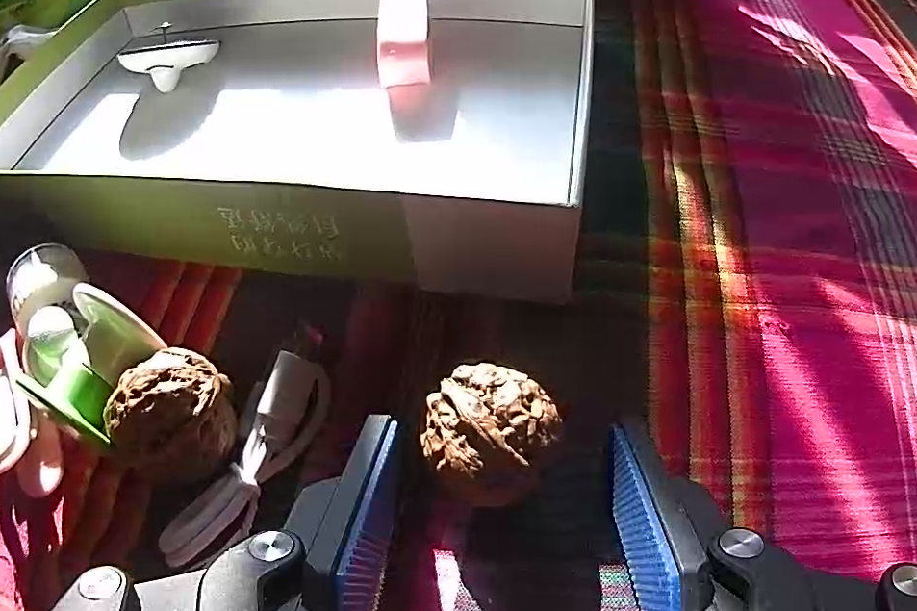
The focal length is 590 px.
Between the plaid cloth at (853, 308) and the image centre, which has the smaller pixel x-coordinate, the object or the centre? the centre
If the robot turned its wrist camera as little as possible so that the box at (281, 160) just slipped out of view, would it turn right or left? right
